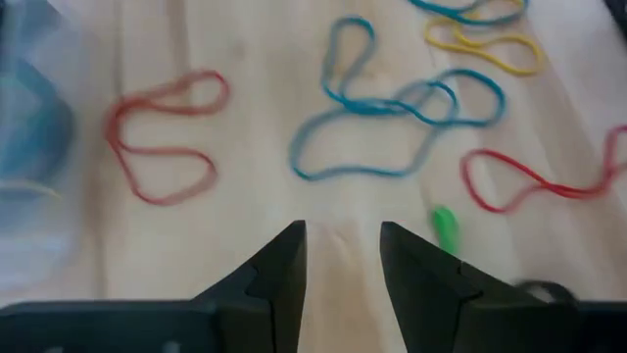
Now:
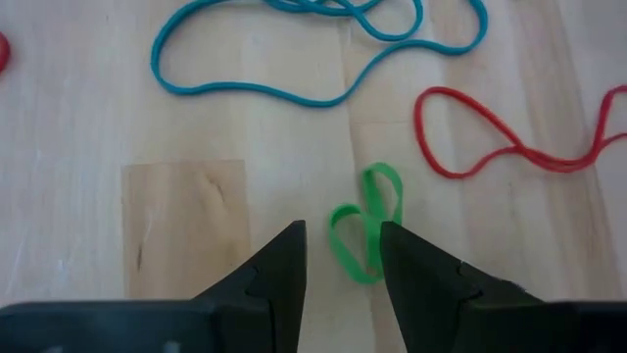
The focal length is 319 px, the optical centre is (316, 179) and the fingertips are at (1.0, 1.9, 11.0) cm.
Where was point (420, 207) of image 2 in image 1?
[478, 237]
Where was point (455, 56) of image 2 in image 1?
[485, 125]
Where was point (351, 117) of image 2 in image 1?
[419, 179]
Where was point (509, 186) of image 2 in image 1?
[545, 215]
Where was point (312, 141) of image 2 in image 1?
[396, 199]
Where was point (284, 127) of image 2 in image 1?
[378, 193]
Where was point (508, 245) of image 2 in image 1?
[550, 261]
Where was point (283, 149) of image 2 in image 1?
[379, 207]
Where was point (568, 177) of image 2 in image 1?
[591, 203]
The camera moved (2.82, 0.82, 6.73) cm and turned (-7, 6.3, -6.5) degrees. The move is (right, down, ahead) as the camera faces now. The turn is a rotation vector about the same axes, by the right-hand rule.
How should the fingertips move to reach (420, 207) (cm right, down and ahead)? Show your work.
Match in image 1: (478, 237)
Lens distortion: small
Corrected for the turn = (478, 237) rotated by (7, -6.3, 6.5) degrees = (429, 211)
Disparity in x = 429 - 420 = 9 px, too small to triangulate
Estimated depth: about 13.3 cm
Right of the camera = (x - centre x) * depth / focal length = (420 - 316) * 13.3 / 319 = 4.3 cm
Down from the camera = (y - centre y) * depth / focal length = (207 - 179) * 13.3 / 319 = 1.2 cm
From the fingertips = (right, down, depth) - fingertips = (4.3, 1.2, 13.3) - (1.0, 1.9, 11.0) = (3.3, -0.7, 2.3) cm
Is that point where the fingertips would close? no
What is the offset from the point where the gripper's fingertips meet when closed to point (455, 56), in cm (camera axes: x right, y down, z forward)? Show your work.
Match in image 1: (485, 125)
Lens distortion: small
Corrected for the turn = (485, 125) rotated by (7, -6.3, 6.5) degrees = (453, 105)
Disparity in y = 105 - 56 = 49 px
Pixels from centre = 105 - 179 = -74 px
Depth = (focal length * move down - pixels from centre * move ahead) / disparity = (319 * 0.82 - (-74) * 6.73) / 49 = (261.58 - (-498.02)) / 49 = 759.6 / 49 = 15.5 cm
Right of the camera = (x - centre x) * depth / focal length = (455 - 316) * 15.5 / 319 = 6.8 cm
Down from the camera = (y - centre y) * depth / focal length = (56 - 179) * 15.5 / 319 = -6.0 cm
From the fingertips = (right, down, depth) - fingertips = (6.8, -6.0, 15.5) - (1.0, 1.9, 11.0) = (5.8, -7.9, 4.5) cm
Is that point where the fingertips would close? no
